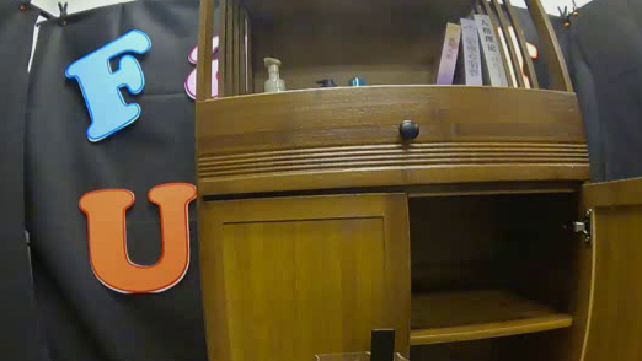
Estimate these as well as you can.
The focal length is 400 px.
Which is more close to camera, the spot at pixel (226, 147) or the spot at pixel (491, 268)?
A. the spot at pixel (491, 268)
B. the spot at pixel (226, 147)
B
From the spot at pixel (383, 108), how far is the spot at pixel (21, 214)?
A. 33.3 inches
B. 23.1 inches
A
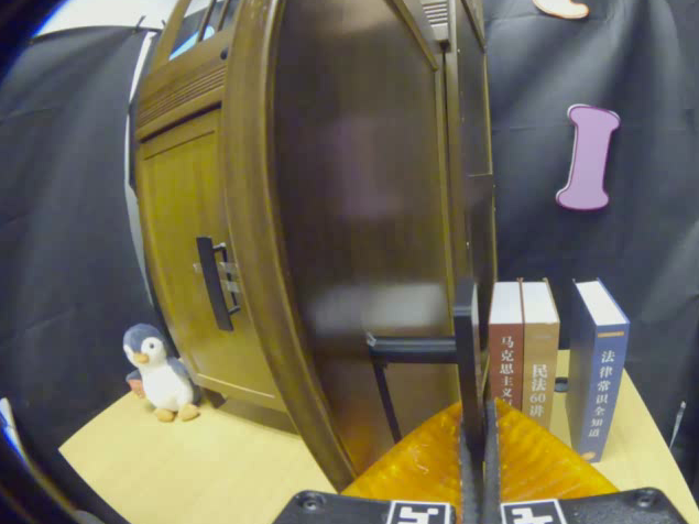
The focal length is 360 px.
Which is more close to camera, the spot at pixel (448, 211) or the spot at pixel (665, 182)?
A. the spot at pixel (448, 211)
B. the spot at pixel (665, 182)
A
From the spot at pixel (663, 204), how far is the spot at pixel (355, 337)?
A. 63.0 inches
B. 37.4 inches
B
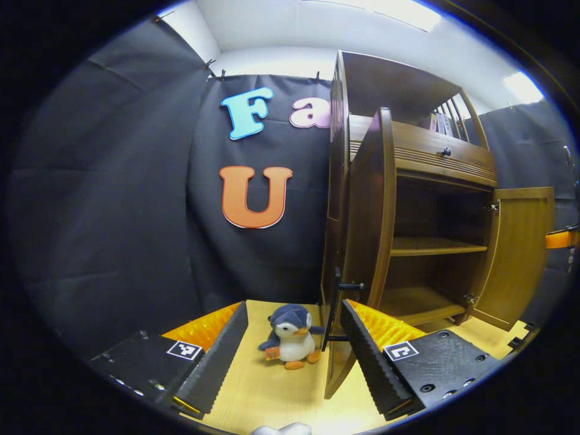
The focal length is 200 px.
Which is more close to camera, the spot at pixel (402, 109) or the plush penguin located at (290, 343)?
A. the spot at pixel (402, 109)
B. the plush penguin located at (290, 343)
B
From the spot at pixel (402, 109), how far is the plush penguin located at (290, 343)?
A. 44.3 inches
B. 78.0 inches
A
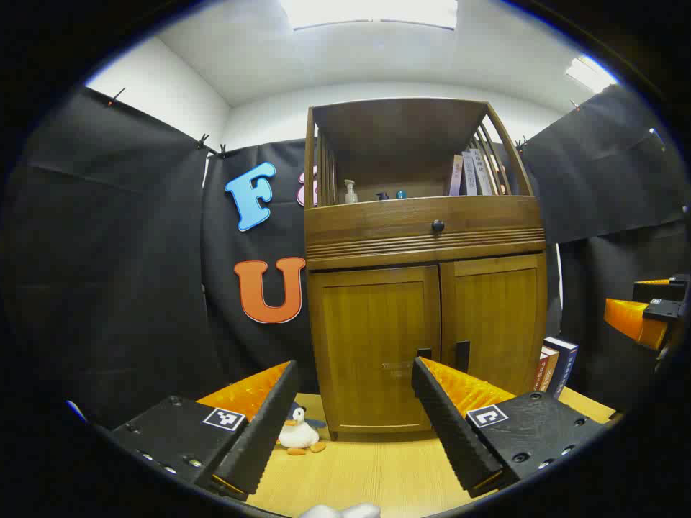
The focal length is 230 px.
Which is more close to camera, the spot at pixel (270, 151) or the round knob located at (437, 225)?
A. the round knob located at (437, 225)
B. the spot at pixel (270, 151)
A
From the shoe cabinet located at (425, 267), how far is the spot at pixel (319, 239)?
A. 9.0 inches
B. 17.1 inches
A
